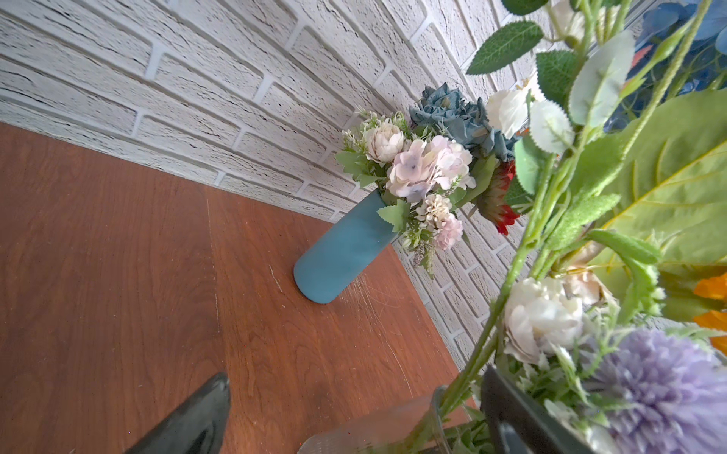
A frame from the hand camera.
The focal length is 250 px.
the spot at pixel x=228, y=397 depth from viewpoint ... 9.0 cm.
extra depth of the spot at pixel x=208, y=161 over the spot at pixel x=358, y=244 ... 6.6 cm.
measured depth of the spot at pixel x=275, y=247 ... 49.1 cm.
